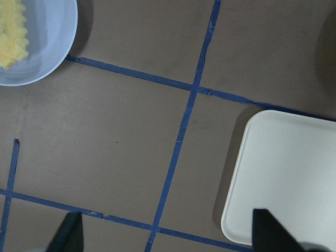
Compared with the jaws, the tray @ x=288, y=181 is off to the right.
